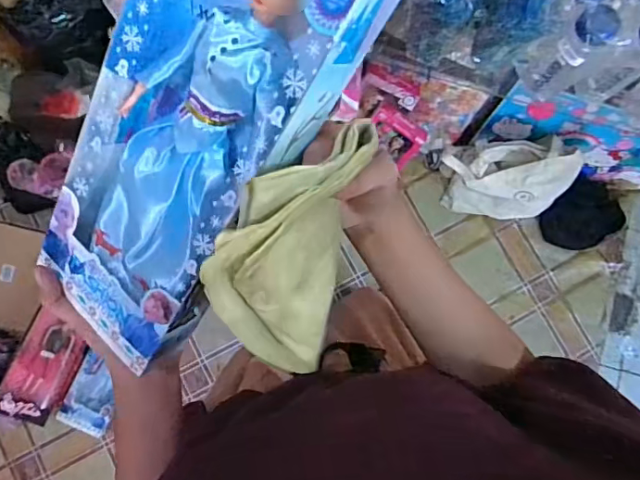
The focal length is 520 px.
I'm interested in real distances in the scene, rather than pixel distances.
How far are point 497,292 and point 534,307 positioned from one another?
0.332ft

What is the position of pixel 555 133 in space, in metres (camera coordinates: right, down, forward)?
(0.583, -0.264, 1.313)

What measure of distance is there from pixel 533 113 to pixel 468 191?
0.802 ft

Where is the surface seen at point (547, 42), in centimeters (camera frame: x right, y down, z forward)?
(36.3, -31.6, 84.4)

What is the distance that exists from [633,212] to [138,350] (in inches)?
58.18

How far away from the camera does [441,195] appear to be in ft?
4.855

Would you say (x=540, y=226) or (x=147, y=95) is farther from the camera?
(x=540, y=226)

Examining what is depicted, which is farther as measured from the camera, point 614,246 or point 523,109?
point 614,246

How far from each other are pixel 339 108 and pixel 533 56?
0.428 meters

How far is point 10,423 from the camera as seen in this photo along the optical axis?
4.426 feet

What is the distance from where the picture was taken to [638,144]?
4.196 feet

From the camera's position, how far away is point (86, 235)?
1.171 feet

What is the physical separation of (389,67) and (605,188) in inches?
27.82

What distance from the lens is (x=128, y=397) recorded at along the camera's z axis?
1.317 ft

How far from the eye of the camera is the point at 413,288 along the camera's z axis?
41.8cm

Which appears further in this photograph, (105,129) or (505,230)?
(505,230)

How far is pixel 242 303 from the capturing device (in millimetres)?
303

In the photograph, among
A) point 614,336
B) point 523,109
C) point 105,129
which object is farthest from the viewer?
point 614,336

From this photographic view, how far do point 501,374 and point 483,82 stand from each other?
36.57 inches

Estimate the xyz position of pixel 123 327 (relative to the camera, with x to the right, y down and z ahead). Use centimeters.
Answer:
(-13.7, 6.1, 35.5)

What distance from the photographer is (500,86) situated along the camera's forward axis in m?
1.188

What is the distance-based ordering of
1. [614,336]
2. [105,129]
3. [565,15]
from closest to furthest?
[105,129] < [565,15] < [614,336]

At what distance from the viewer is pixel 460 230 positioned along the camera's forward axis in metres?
1.498
